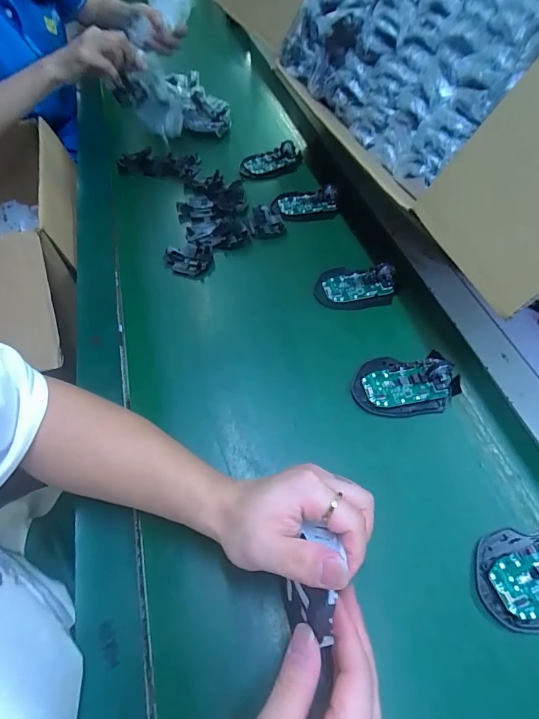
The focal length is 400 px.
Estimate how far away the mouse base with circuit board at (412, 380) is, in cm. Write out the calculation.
Edges: (351, 392), (460, 378)
Physical size ≈ 12.2 cm
Apparent size = √((460 − 351)² + (392 − 378)²) = 110 px
Distance from the camera = focal length × physical size / apparent size = 400 × 12.2 / 110 = 44.4 cm
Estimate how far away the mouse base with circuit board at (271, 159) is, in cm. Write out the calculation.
Edges: (240, 176), (300, 151)
Physical size ≈ 11.5 cm
Apparent size = √((300 − 240)² + (176 − 151)²) = 65 px
Distance from the camera = focal length × physical size / apparent size = 400 × 11.5 / 65 = 70.8 cm
